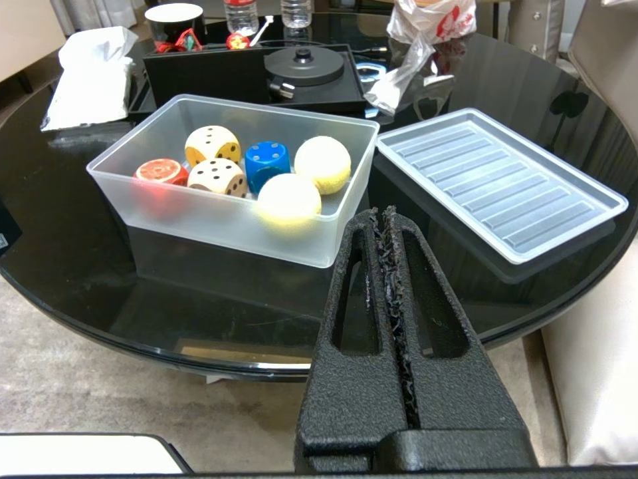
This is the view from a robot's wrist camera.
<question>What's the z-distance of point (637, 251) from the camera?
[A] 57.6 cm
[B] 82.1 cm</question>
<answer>[B] 82.1 cm</answer>
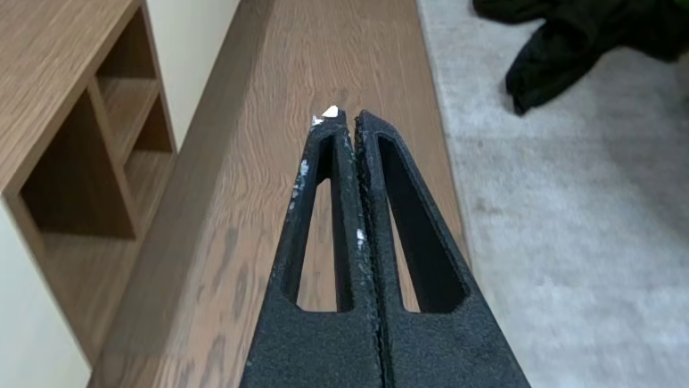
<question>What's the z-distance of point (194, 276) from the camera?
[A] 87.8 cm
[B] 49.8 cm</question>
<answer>[A] 87.8 cm</answer>
